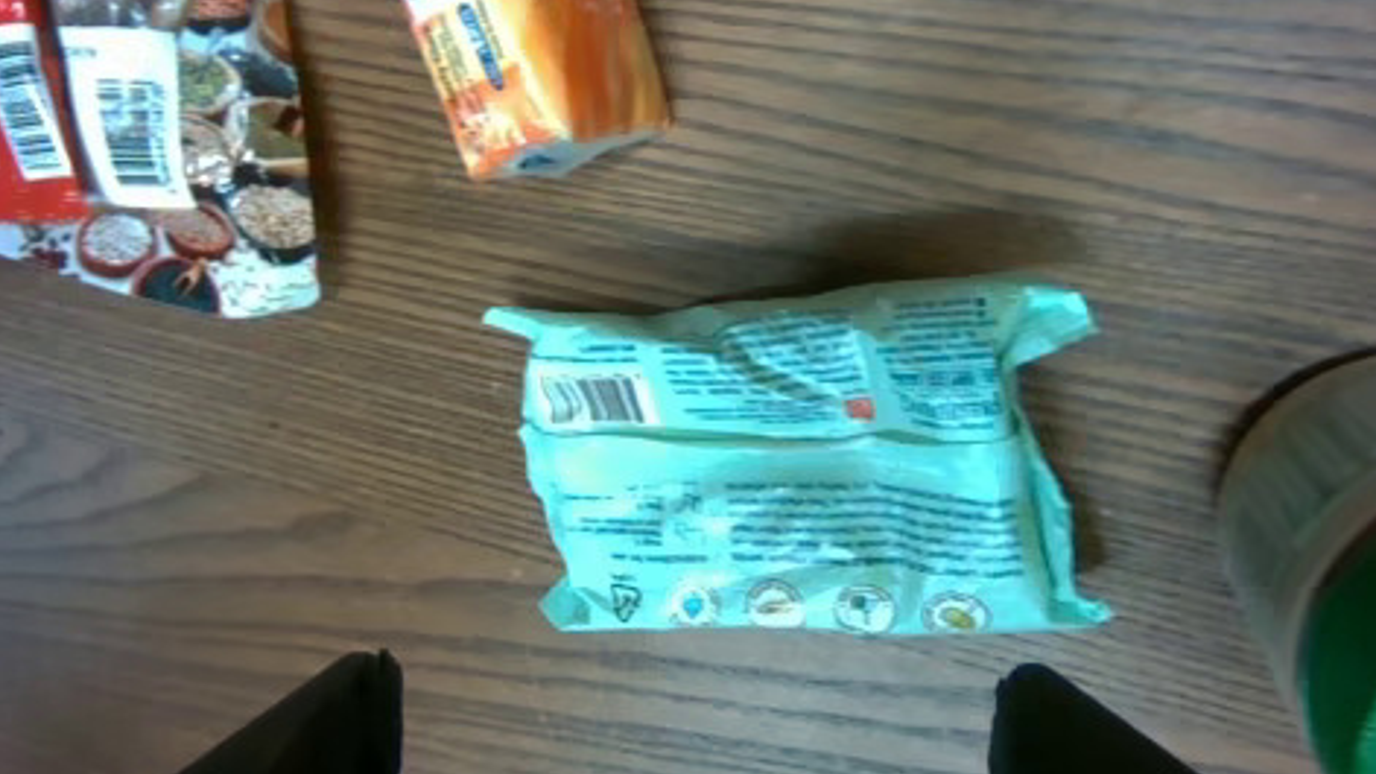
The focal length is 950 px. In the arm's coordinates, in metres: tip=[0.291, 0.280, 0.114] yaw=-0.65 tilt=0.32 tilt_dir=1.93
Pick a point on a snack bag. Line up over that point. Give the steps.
Snack bag: pixel (793, 480)
Where the gripper would land: (839, 416)
Gap right in the image: about -0.009 m
Gap up in the image: about -0.014 m
Image right, in the arm's axes = (cos(yaw), sin(yaw)) = (cos(-0.65), sin(-0.65)) = (0.796, -0.605)
Image up, in the arm's axes = (-sin(yaw), cos(yaw)) = (0.605, 0.796)
Move = gap right * image right + gap up * image up = -0.009 * (0.796, -0.605) + (-0.014) * (0.605, 0.796) = (-0.016, -0.006) m
Goal = tip + move = (0.291, 0.280) + (-0.016, -0.006) = (0.275, 0.274) m
Length of the move = sqrt((-0.016)^2 + (-0.006)^2) = 0.017 m
Already lined up (within 0.02 m)? 0.017 < 0.02, so yes
